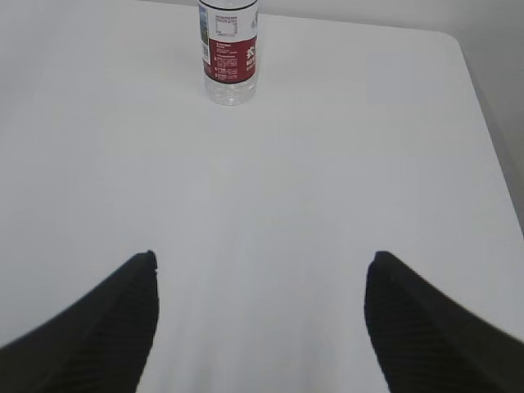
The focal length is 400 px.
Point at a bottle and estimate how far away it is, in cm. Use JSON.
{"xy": [228, 20], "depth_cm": 40.8}
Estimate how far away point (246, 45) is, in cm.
43.8
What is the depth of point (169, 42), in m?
0.557
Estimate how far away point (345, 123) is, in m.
0.484
